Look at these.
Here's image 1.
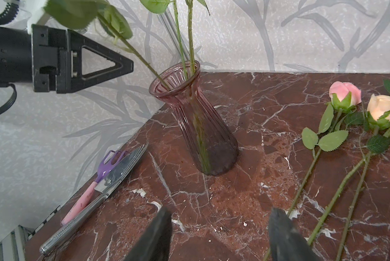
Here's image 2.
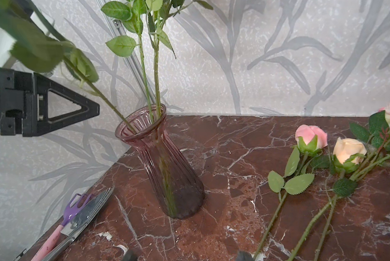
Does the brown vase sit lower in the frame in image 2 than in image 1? yes
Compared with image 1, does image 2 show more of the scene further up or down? up
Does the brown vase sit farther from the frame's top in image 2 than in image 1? yes
